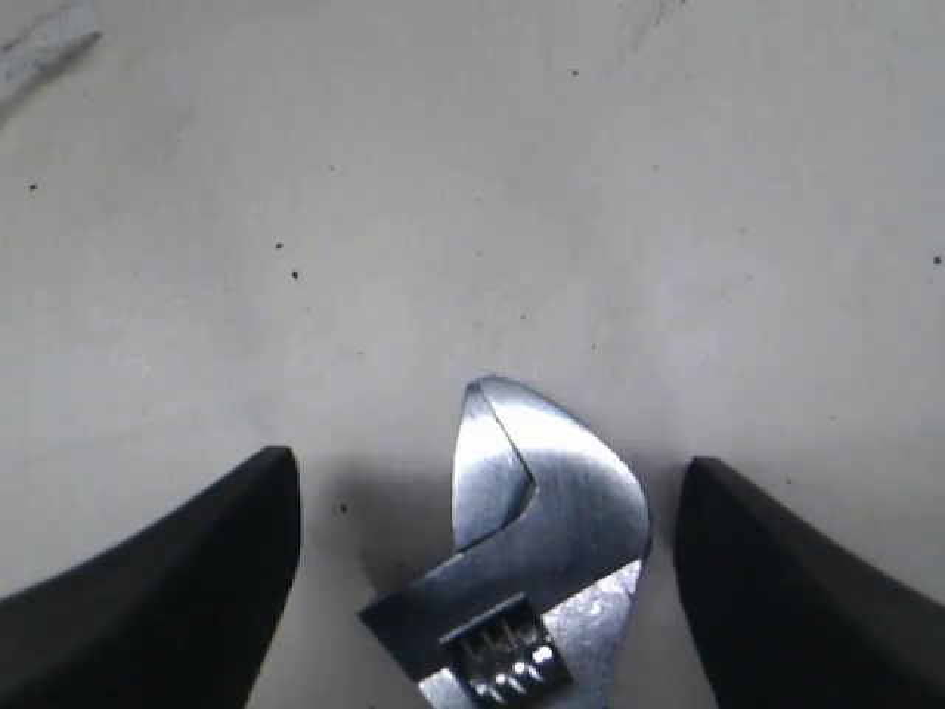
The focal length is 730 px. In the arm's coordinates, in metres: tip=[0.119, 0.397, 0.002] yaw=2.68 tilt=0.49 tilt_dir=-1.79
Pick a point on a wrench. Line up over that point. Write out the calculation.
Wrench: pixel (550, 554)
Where the gripper would land: (480, 528)
Offset right in the image ~ 0.011 m
Offset up in the image ~ -0.004 m
Image right, in the arm's axes = (cos(yaw), sin(yaw)) = (cos(2.68), sin(2.68)) = (-0.895, 0.445)
Image up, in the arm's axes = (-sin(yaw), cos(yaw)) = (-0.445, -0.895)
Move = offset right * image right + offset up * image up = 0.011 * (-0.895, 0.445) + (-0.004) * (-0.445, -0.895) = (-0.008, 0.008) m
New position = tip + move = (0.119, 0.397) + (-0.008, 0.008) = (0.111, 0.405) m
Length of the move = sqrt((-0.008)**2 + 0.008**2) = 0.011 m
Already lined up (within 0.02 m)? 0.011 < 0.02, so yes
